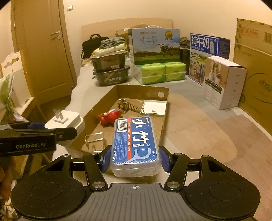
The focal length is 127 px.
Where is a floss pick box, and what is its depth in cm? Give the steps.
Location: (135, 144)
Edge pixels: (111, 148), (157, 145)
Span in the image = √((157 - 111)² + (148 - 145)²) = 46 px
True span ≈ 4.7 cm
Depth = focal length × true span / span in the image = 127 × 4.7 / 46 = 13.0 cm
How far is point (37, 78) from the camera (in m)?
1.426
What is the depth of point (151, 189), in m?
0.055
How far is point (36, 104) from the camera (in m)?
0.992
